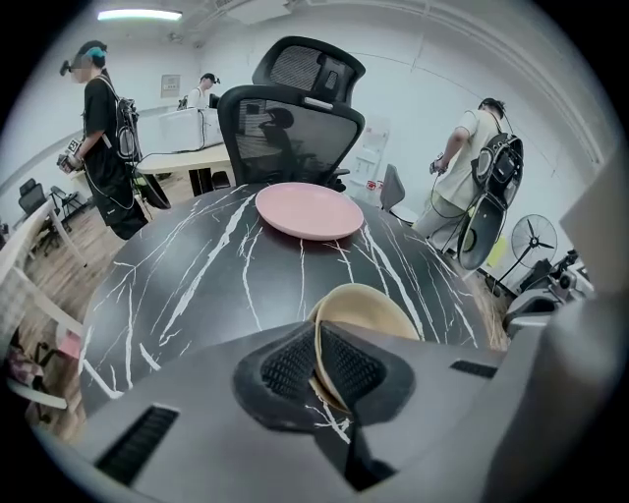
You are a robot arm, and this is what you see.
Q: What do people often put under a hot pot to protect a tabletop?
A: A trivet or heat-resistant mat.
Q: How far from the pink plate near x=309, y=211 is the spot at pixel x=317, y=275?
A: Approximately 183 millimetres.
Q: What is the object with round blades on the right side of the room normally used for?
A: It is a fan, used to move air and keep people cool.
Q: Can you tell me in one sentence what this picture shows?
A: A gripper is at the rim of a tan bowl on a dark, marble-patterned table, with a pink plate further back and people standing in the room behind.
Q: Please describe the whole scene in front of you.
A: I see a dark table with white marble-like veins, holding a pink plate and a tan bowl that is right at my gripper. A black mesh office chair stands on the far side of the table. Behind it is a white-walled room with three people, two of them wearing backpack-like gear, and a standing fan on the right.
